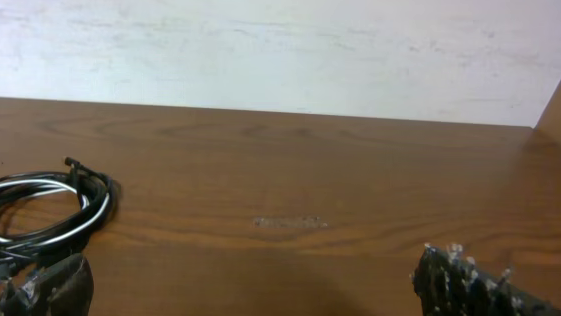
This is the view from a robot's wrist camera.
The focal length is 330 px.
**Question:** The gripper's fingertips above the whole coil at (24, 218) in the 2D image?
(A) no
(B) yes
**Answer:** A

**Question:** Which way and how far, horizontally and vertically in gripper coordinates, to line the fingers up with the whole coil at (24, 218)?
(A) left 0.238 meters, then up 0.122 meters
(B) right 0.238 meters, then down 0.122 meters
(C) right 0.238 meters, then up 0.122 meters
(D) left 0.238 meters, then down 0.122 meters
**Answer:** D

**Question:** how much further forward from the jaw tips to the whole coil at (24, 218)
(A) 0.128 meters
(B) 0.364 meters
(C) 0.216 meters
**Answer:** C

